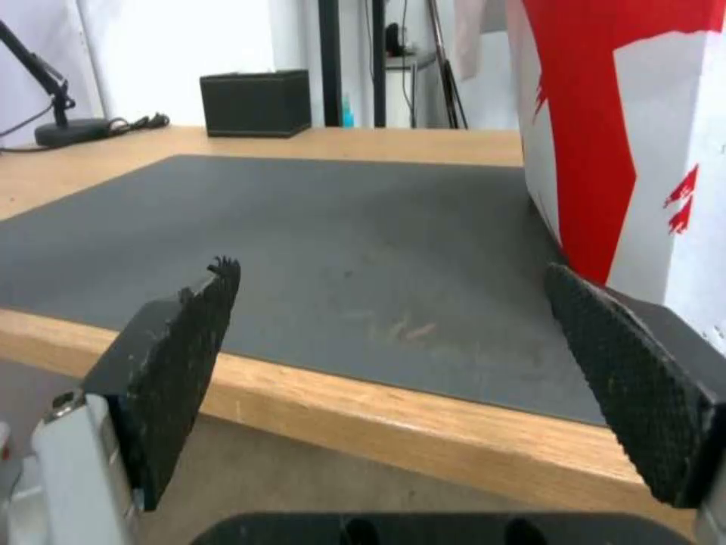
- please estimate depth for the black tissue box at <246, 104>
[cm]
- Approximately 77.3 centimetres.
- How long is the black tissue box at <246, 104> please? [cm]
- Roughly 23.1 centimetres.
